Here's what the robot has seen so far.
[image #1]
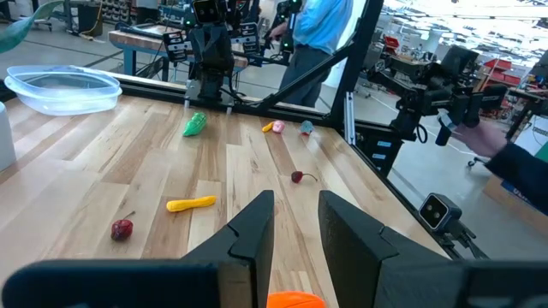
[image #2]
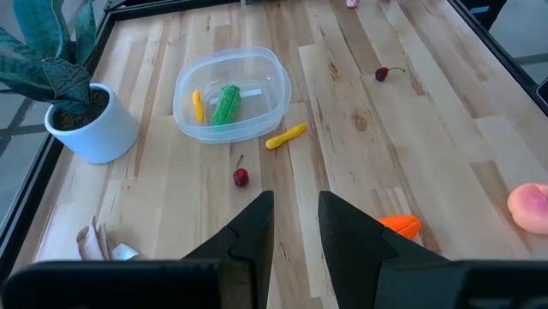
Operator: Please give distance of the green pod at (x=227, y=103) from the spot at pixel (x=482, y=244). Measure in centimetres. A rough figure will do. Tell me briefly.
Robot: Around 38 centimeters, point to point.
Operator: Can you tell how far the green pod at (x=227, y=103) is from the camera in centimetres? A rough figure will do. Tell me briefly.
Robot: Approximately 44 centimeters.
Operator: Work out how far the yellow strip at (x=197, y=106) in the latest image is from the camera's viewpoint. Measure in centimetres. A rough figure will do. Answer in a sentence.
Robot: It's about 45 centimeters away.
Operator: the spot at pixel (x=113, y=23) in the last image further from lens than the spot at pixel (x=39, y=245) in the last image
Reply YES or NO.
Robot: YES
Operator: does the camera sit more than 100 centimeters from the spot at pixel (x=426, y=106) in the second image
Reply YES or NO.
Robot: NO
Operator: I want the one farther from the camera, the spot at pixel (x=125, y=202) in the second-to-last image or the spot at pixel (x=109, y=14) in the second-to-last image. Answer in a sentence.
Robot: The spot at pixel (x=109, y=14) in the second-to-last image lies farther out.
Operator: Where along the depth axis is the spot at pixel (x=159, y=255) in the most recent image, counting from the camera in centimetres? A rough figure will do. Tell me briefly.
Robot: 33 centimeters from the camera.
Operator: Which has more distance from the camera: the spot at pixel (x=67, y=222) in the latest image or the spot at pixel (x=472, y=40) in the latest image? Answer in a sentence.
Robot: The spot at pixel (x=472, y=40) in the latest image is deeper.
